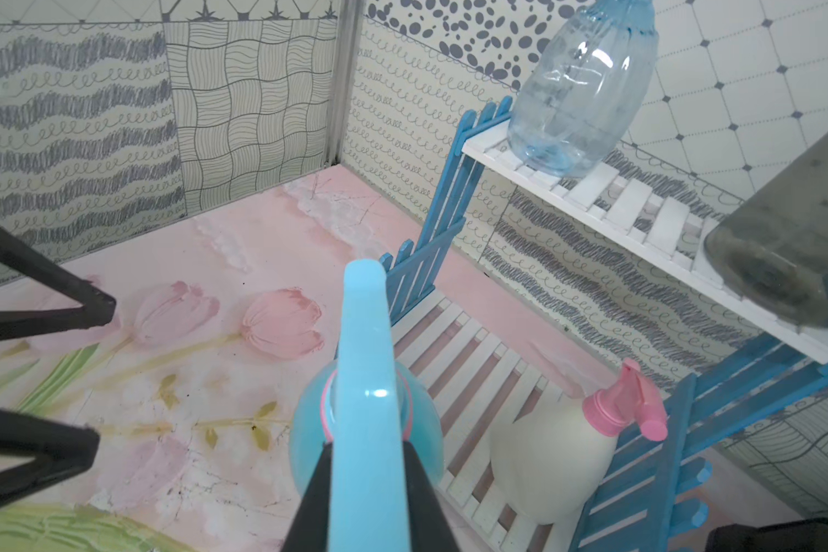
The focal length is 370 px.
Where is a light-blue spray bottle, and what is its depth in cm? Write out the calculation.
Location: (584, 91)
Edge pixels: (564, 23), (652, 74)
Span in the image = sqrt((652 - 564)**2 + (74 - 23)**2) = 102 px
True span ~ 7.0 cm
Depth = focal length * true span / span in the image = 370 * 7.0 / 102 = 25.4 cm
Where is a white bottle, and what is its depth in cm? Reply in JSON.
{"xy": [551, 454], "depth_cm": 32.2}
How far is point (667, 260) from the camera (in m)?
0.264
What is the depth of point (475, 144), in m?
0.329
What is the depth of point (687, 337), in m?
0.496
